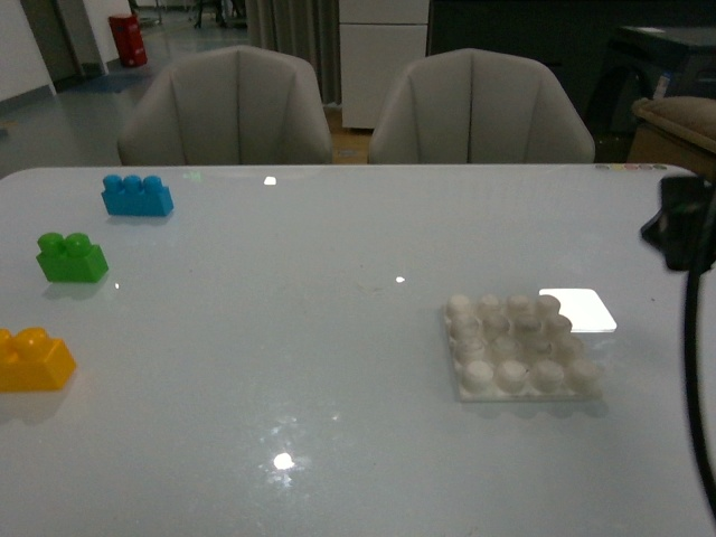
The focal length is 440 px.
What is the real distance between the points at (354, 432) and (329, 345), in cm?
8.3
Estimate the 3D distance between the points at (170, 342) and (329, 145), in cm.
60.5
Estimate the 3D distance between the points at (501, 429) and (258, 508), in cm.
20.1
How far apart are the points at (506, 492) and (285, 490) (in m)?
0.168
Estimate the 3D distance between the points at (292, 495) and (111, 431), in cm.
17.8
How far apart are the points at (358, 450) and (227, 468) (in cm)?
10.6
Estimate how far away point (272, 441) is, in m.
0.363
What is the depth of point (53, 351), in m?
0.390
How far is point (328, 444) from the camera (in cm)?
36.5
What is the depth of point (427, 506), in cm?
32.6
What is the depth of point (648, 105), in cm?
161.8
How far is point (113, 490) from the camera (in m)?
0.334
